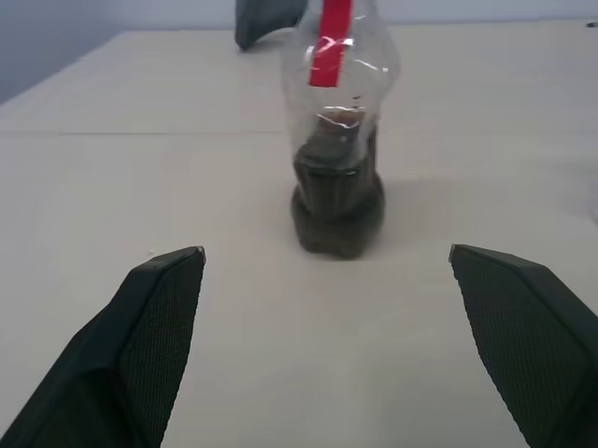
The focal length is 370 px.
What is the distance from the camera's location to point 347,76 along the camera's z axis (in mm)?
155

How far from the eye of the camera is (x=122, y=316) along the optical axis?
63mm

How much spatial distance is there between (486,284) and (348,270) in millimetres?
144

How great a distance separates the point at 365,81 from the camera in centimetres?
15.8

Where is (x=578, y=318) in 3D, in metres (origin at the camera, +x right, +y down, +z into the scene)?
(0.048, 0.016, 0.062)

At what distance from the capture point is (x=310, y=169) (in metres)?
0.182

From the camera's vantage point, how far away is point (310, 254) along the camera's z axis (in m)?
0.239

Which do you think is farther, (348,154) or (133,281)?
(348,154)

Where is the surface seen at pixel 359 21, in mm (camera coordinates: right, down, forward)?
(25, -85, 151)

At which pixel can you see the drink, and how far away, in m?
[338,201], 0.194 m

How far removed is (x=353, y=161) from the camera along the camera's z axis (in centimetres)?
18.0

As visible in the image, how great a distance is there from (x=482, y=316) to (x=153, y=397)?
0.241 feet

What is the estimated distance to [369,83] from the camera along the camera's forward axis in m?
0.159

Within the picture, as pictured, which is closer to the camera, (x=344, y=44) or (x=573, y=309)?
(x=573, y=309)

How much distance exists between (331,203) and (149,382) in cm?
14.3

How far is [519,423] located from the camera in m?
0.072

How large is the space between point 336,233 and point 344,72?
0.291ft

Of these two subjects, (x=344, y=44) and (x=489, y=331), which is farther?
(x=344, y=44)
